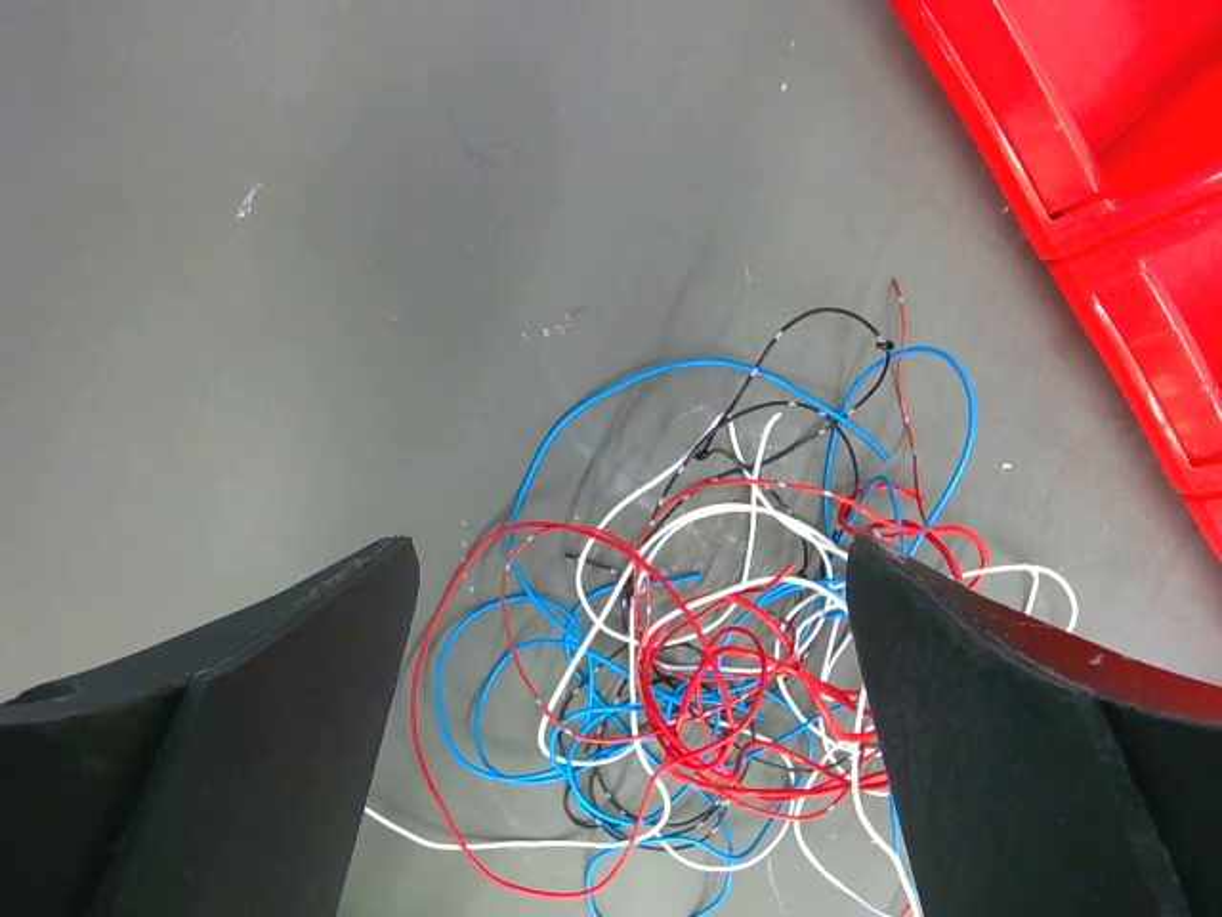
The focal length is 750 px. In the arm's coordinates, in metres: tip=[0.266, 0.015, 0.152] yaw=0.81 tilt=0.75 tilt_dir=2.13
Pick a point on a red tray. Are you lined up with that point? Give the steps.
Red tray: pixel (1089, 100)
Where the gripper would land, going straight down: (550, 459)
Gap right in the image: about 0.218 m
Gap up in the image: about 0.138 m
Image right, in the arm's axes = (cos(yaw), sin(yaw)) = (cos(0.81), sin(0.81)) = (0.689, 0.724)
Image up, in the arm's axes = (-sin(yaw), cos(yaw)) = (-0.724, 0.689)
Move = gap right * image right + gap up * image up = 0.218 * (0.689, 0.724) + 0.138 * (-0.724, 0.689) = (0.050, 0.253) m
Goal = tip + move = (0.266, 0.015) + (0.050, 0.253) = (0.316, 0.268) m
Distance to move = sqrt(0.050^2 + 0.253^2) = 0.258 m
Lined up (within 0.02 m)? 0.258 >= 0.02, so no
